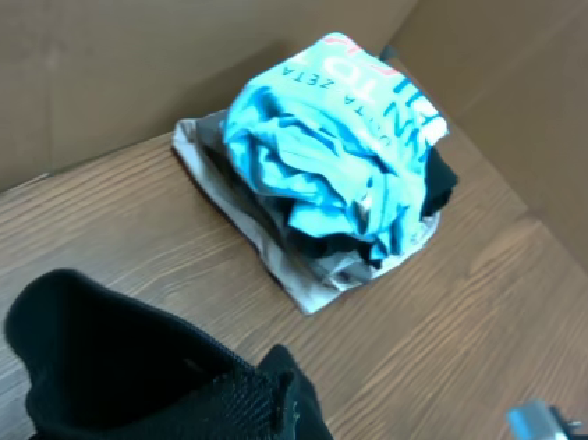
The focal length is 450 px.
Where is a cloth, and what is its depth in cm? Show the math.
Pixel: (335, 126)
Endpoints: (247, 85), (423, 202)
Size in pixels = sqrt((423 - 247)^2 + (202 - 85)^2) = 211 px
Real size: about 22.7 cm
Distance from the camera = focal length * real size / size in pixels = 450 * 22.7 / 211 = 48.4 cm
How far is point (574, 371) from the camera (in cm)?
67.3
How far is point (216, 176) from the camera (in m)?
0.532
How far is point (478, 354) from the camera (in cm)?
60.8
